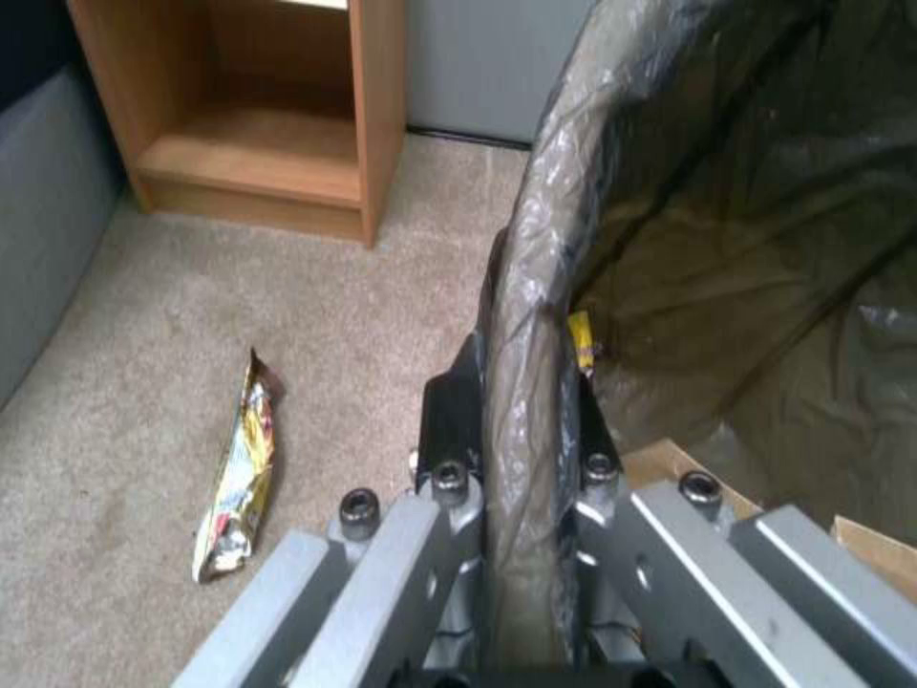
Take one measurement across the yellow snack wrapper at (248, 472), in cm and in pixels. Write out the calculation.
Actual size: about 6.1 cm
Edge pixels: (222, 464), (271, 479)
Size in the image = sqrt((271 - 222)^2 + (479 - 464)^2) = 51 px
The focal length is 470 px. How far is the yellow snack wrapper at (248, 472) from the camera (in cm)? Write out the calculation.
Distance = focal length * actual size / size in the image = 470 * 6.1 / 51 = 56.2 cm
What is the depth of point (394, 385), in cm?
63.6
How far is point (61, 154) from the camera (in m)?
0.622
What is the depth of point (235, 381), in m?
0.625
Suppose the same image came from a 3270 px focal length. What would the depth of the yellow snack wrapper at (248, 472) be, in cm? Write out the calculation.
Distance = focal length * actual size / size in the image = 3270 * 6.1 / 51 = 391.1 cm
